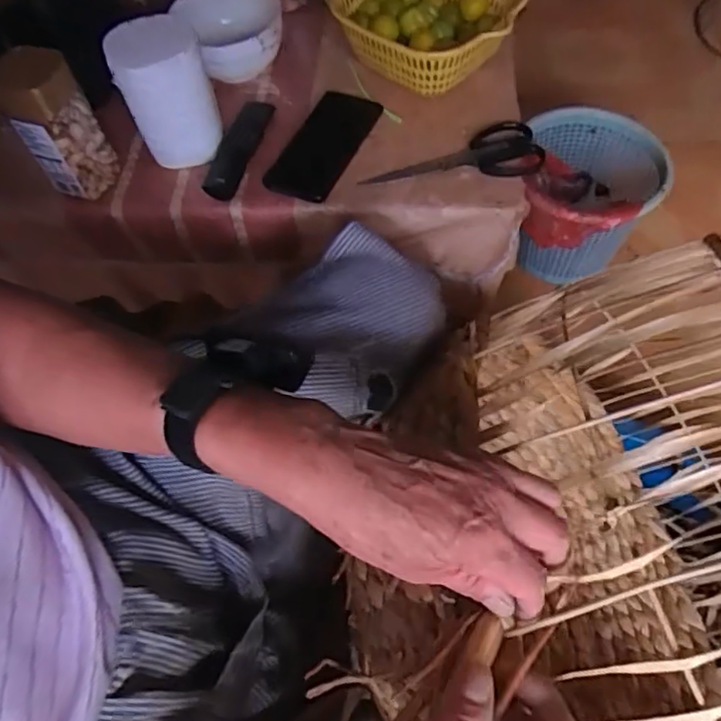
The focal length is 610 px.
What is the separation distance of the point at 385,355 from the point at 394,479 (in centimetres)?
19.2

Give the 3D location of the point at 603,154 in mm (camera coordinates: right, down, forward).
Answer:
(409, -347, 1002)

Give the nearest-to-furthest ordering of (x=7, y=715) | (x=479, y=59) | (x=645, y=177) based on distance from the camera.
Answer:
(x=7, y=715)
(x=479, y=59)
(x=645, y=177)

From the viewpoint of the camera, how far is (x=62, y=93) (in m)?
0.596

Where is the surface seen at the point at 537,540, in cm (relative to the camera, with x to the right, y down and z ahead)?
(10.0, 10.1, 34.2)

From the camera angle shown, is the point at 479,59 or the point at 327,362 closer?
the point at 327,362

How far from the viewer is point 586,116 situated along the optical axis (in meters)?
0.983

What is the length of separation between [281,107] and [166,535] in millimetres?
516

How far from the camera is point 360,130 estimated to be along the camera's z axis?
701 millimetres

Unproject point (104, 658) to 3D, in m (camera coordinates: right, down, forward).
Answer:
(-0.141, 0.165, 0.345)

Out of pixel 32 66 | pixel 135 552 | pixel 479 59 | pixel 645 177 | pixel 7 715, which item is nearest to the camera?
pixel 7 715

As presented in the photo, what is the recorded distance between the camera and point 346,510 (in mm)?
322

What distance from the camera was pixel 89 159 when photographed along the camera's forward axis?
0.633m

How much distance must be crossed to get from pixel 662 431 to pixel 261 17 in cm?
71.2

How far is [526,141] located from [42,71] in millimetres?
492

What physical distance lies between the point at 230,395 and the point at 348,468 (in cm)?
8.0

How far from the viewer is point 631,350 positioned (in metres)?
0.723

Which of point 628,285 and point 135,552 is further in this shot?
point 628,285

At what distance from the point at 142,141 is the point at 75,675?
550 millimetres

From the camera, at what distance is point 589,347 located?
2.426 feet

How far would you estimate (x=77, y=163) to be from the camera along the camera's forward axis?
0.625 m

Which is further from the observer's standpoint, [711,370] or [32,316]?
[711,370]

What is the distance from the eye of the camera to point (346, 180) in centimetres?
65.2
